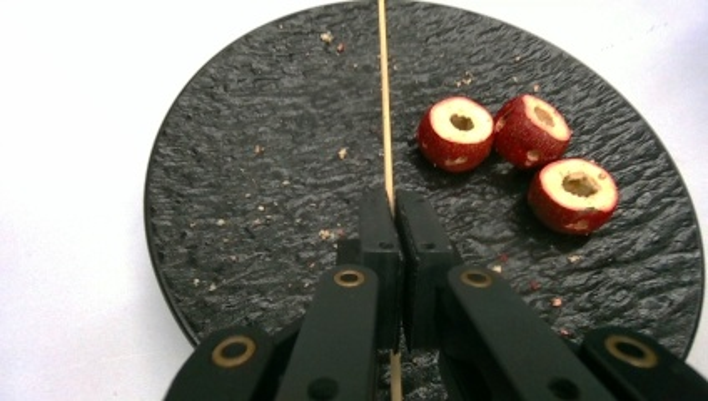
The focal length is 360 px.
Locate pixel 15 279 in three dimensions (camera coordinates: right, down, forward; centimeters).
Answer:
(-12.2, 2.8, 13.0)

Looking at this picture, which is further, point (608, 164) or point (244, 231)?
point (608, 164)

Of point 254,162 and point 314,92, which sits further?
point 314,92

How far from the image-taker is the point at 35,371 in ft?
0.379

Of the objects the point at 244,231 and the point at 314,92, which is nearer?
the point at 244,231

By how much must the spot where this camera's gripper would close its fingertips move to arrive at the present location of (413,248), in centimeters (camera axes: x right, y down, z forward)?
(0.3, 0.3, -3.4)

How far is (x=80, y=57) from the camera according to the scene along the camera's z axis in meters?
0.189

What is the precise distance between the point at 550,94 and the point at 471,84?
38mm

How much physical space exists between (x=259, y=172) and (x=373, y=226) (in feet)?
0.233

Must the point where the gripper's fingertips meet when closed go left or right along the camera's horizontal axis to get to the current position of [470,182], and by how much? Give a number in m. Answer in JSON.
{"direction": "right", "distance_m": 0.040}

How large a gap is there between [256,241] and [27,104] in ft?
0.463

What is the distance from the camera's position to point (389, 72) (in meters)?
0.183

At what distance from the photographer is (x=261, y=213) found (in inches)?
5.32

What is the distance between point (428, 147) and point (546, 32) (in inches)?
6.01

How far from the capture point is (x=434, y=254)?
0.077 m

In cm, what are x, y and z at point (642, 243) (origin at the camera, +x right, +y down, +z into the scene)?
(10.9, 1.6, 13.6)

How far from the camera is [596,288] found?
129mm

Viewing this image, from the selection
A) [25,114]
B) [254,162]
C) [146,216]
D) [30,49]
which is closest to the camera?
[146,216]

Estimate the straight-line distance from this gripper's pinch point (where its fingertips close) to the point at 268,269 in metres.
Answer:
0.043

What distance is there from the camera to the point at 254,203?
0.137m

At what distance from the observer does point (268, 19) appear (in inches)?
8.55

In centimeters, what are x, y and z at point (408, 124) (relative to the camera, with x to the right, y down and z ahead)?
(2.5, -3.6, 16.9)

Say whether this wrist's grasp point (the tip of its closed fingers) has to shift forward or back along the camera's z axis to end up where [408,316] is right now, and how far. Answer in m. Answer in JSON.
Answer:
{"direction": "back", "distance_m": 0.031}

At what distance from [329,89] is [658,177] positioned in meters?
0.146

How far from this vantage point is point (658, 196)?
0.144m

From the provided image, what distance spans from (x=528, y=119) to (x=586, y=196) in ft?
0.119

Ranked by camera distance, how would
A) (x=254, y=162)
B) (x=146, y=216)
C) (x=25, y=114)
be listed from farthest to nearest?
(x=25, y=114) > (x=254, y=162) > (x=146, y=216)
